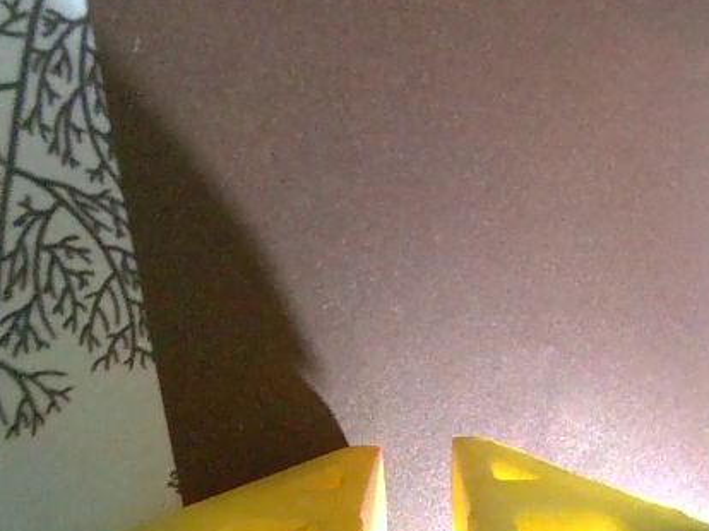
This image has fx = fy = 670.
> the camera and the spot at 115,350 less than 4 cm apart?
no
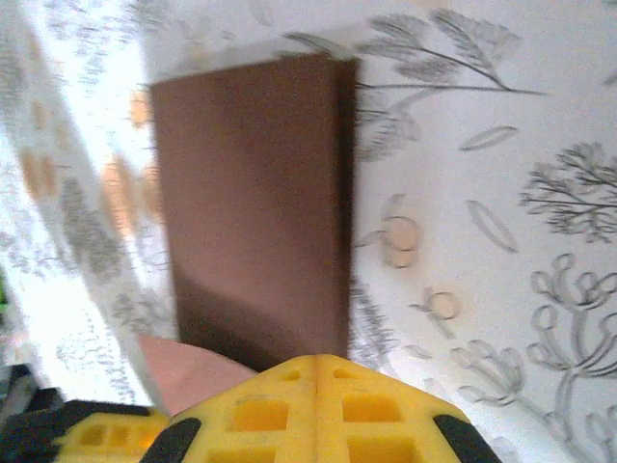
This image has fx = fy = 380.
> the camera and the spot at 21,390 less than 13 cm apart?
no
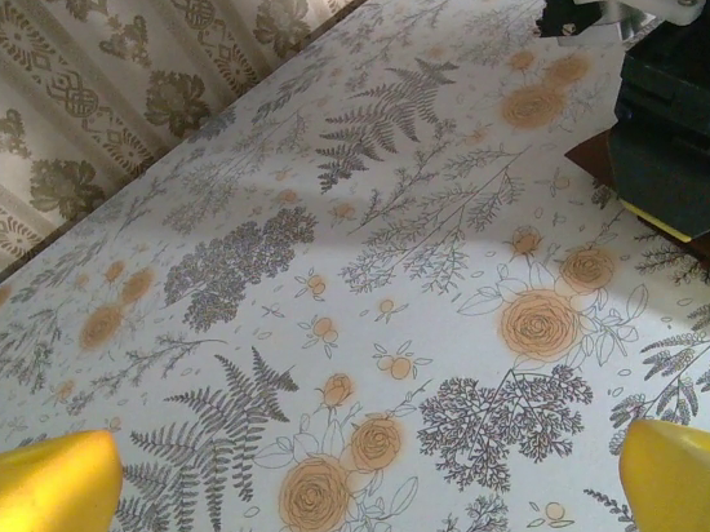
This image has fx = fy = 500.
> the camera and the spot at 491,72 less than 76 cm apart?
yes
